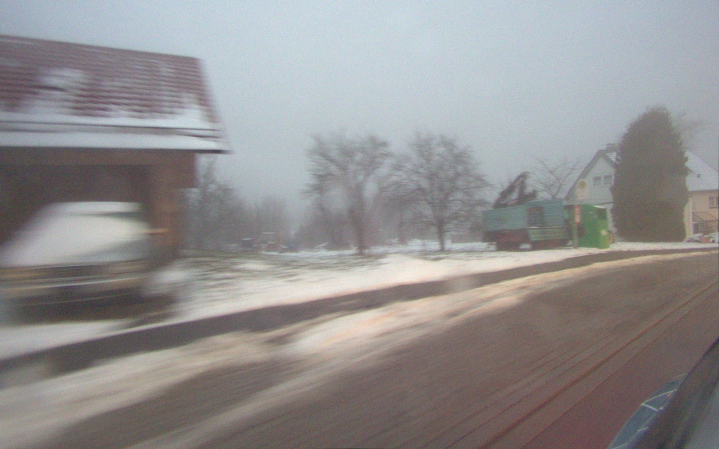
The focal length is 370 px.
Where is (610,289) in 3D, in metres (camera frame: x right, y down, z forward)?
(5.63, 1.47, 8.17)

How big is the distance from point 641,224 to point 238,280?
2951cm

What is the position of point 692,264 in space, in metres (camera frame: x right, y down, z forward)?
(11.47, 1.46, 12.62)

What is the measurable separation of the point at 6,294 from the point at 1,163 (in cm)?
512

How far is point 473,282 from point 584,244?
12671mm

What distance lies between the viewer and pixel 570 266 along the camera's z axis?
36.3 feet

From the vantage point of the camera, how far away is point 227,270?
303 inches

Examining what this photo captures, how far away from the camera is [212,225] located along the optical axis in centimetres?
3817

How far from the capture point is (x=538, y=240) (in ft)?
56.1

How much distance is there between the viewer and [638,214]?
26.0 m

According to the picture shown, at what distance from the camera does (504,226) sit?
17.6m

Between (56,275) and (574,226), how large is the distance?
1953 cm

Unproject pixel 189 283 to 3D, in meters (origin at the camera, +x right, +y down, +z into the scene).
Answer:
(-3.13, 1.15, 7.02)

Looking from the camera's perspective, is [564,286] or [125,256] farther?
[564,286]

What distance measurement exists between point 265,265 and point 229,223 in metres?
35.3

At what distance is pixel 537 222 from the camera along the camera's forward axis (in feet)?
59.9

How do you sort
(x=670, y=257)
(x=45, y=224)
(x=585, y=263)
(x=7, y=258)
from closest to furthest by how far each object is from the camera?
1. (x=7, y=258)
2. (x=45, y=224)
3. (x=585, y=263)
4. (x=670, y=257)

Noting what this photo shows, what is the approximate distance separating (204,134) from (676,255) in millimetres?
19145

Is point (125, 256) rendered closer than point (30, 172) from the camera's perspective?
Yes

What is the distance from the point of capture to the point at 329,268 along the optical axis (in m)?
9.07

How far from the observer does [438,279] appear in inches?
338

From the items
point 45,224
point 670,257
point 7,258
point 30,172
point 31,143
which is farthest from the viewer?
point 670,257

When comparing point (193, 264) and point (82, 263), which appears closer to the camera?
point (82, 263)
